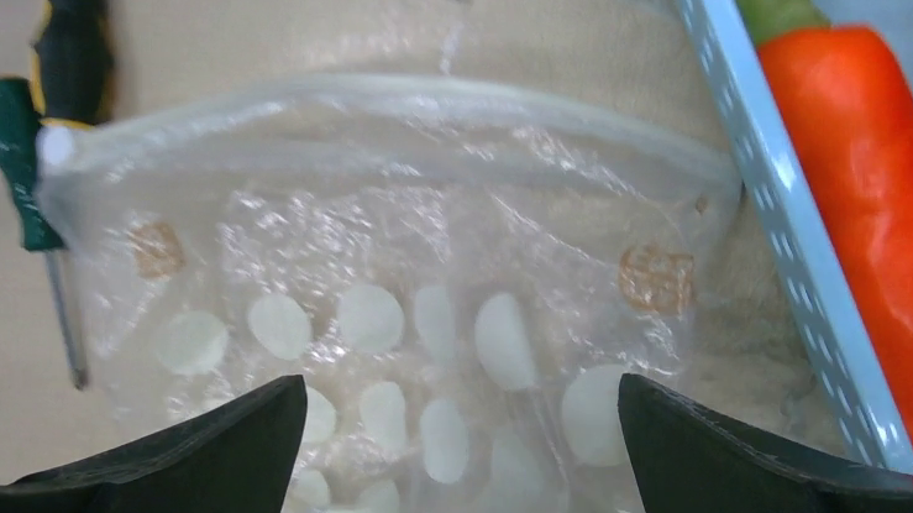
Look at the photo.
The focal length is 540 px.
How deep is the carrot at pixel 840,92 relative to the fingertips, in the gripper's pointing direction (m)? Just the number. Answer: 0.04
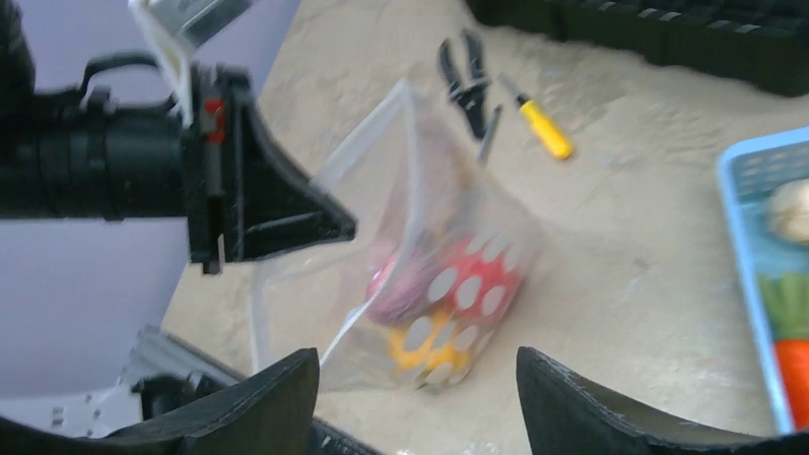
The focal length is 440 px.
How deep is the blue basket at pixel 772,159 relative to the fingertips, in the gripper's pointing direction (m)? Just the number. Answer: 0.19
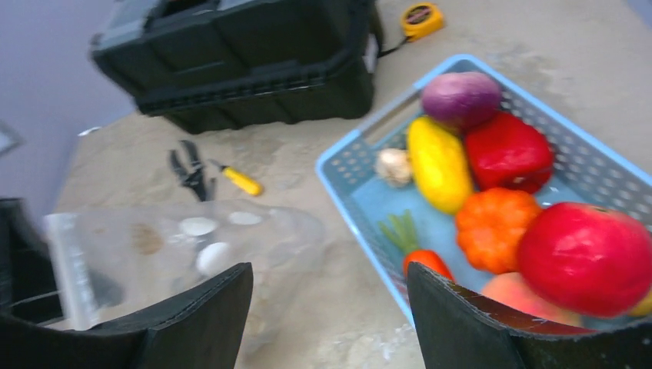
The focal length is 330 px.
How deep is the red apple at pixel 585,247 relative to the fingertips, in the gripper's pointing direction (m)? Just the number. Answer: 0.04
